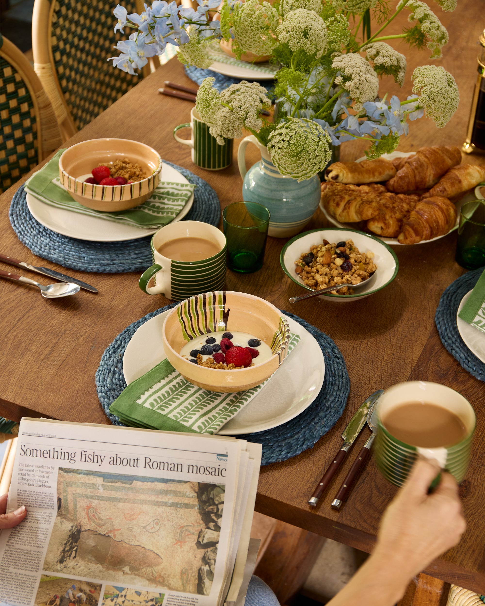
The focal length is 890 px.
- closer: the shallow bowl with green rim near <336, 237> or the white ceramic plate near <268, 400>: The white ceramic plate.
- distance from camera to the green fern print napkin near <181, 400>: 3.9 ft.
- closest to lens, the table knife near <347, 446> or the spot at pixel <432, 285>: The table knife near <347, 446>.
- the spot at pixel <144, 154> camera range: 5.2 ft.
